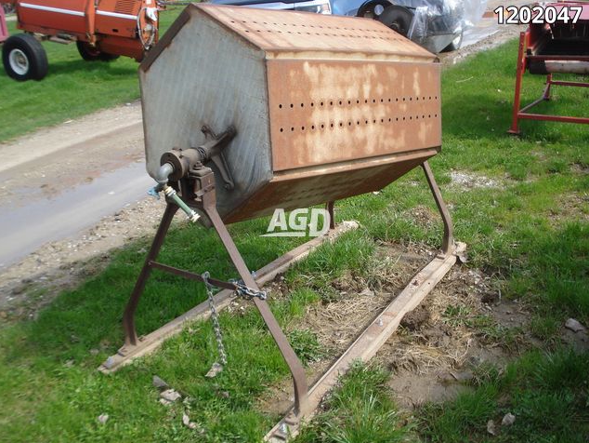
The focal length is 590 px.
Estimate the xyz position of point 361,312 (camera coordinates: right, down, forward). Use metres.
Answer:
(0.42, 0.57, 3.66)

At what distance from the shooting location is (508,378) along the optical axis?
2.90 meters

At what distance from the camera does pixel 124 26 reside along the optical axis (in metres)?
9.82

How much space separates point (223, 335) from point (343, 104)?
4.70 ft

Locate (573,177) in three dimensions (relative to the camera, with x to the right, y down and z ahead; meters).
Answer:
(2.67, -0.42, 5.63)

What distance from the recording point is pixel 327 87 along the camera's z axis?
270 centimetres

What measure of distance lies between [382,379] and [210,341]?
0.95m

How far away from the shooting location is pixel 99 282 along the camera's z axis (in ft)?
12.8

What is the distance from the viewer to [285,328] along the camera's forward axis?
341 centimetres

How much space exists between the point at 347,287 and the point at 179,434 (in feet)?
5.37

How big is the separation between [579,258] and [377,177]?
1637 millimetres

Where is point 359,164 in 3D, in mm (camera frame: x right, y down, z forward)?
(326, -288, 2966)

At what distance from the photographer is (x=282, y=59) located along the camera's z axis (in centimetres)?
247

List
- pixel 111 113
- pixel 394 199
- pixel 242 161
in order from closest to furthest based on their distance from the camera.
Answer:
pixel 242 161
pixel 394 199
pixel 111 113

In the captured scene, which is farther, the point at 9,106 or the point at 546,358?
the point at 9,106

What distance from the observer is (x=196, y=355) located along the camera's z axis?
3107mm

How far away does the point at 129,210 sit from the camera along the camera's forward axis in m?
5.29

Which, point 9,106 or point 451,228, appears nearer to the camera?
point 451,228

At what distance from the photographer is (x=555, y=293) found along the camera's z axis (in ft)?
11.7

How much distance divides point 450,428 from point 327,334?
102cm

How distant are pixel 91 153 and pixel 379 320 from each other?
15.8ft

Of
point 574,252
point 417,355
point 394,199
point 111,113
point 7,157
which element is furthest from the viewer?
point 111,113
